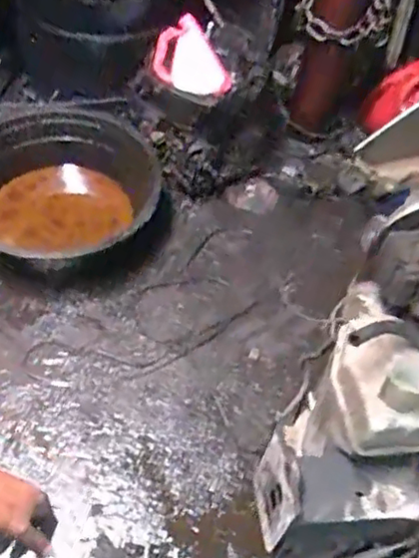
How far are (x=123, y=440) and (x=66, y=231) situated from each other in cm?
67.9

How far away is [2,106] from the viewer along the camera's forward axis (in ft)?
6.459

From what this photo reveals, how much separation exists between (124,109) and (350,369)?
4.347ft

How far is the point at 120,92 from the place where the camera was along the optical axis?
189.7 cm

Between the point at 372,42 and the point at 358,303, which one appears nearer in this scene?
the point at 358,303

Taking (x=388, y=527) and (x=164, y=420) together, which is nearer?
(x=388, y=527)

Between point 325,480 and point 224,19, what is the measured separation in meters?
1.244

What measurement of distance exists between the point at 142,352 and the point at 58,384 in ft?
0.758

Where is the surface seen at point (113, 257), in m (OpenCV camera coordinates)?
(-0.280, -0.060, 1.845)

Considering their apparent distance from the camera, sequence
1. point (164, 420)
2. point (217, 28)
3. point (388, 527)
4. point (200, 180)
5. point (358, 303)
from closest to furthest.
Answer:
point (388, 527) < point (358, 303) < point (164, 420) < point (217, 28) < point (200, 180)

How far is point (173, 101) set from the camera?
188.9 cm

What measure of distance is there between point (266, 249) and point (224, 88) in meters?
0.463

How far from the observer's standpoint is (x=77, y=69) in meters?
1.904

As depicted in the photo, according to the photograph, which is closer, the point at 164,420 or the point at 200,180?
the point at 164,420

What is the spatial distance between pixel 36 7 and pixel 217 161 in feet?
2.143

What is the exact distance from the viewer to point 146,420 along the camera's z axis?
60.13 inches

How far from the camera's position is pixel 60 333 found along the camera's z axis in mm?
1674

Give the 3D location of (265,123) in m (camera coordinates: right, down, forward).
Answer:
(0.151, -0.421, 1.798)

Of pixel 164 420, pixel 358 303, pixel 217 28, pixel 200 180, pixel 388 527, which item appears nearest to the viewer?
pixel 388 527

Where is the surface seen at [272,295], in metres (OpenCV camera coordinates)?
(0.177, 0.050, 1.823)

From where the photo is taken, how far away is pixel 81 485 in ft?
4.649

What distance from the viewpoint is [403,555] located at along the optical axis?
0.874 m

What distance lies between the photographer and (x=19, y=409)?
1.509 metres
